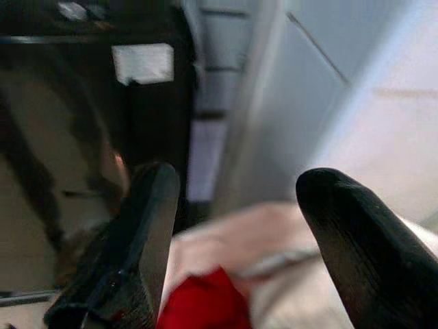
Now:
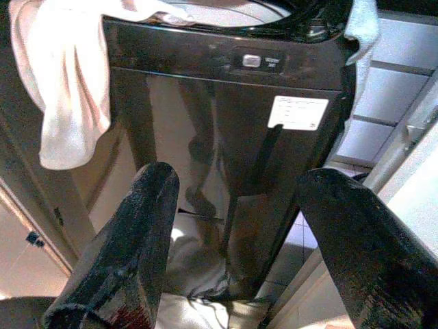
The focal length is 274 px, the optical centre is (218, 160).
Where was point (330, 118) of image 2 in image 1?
[181, 63]
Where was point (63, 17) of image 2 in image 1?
out of view
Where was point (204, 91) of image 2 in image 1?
[40, 55]
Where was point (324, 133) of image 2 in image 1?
[181, 79]
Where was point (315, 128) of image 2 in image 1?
[172, 78]
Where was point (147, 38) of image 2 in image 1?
out of view
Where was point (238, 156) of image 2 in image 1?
[107, 120]
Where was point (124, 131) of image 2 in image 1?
out of view
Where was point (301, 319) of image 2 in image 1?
hidden
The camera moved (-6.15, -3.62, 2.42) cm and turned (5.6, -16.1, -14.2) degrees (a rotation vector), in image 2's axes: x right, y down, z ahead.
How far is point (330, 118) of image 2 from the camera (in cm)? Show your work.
Match in image 1: (181, 63)
Lens distortion: small
With the camera's turn undone = (181, 63) rotated by (-5.6, 16.1, 14.2) degrees = (279, 95)
Shift in x = 279 - 330 = -51 px
Pixels from centre = 279 - 218 = 61 px
Depth = (focal length · move right - pixels from centre · move ahead) / shift = (274 · (-6.15) - 61 · 2.42) / (-51) = (-1685.1 - 147.62) / (-51) = -1832.72 / (-51) = 35.9 cm
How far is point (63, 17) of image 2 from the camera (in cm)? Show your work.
Match in image 1: out of view, so can't triangulate
Depth ≈ 31.1 cm
